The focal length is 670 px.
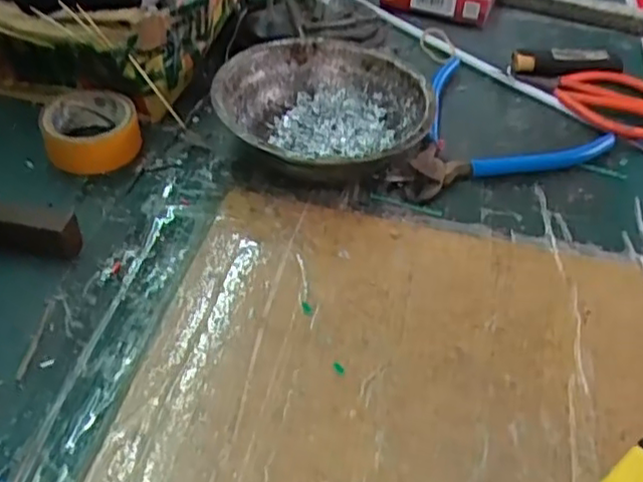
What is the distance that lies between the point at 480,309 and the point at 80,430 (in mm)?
189

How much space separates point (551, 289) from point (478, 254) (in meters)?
0.040

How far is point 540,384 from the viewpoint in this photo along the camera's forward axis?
11.79 inches

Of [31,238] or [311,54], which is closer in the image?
[31,238]

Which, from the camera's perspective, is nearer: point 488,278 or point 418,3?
point 488,278

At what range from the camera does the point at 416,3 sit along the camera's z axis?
53.2 centimetres

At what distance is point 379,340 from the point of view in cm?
31.0

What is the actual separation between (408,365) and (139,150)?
0.208 metres

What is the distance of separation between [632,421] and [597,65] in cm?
29.7

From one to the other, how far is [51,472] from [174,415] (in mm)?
50

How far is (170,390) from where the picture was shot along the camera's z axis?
284mm

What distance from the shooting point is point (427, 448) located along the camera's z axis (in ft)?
0.897

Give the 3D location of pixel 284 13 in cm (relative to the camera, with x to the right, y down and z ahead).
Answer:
(-2.7, -16.7, 48.8)

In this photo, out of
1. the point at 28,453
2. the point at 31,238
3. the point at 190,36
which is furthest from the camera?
the point at 190,36

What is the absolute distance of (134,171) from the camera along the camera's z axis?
38.8 cm

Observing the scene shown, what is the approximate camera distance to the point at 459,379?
29.7 cm

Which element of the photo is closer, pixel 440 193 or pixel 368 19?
pixel 440 193

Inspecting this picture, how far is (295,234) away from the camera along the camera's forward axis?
1.172 ft

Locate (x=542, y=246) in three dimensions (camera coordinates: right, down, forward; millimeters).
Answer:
(121, 3, 364)

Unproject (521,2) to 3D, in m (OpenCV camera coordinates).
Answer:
(0.169, -0.201, 0.556)

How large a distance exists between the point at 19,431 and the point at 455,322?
197mm

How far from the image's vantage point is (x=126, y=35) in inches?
15.01

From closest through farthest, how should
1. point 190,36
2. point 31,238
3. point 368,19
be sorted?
point 31,238
point 190,36
point 368,19
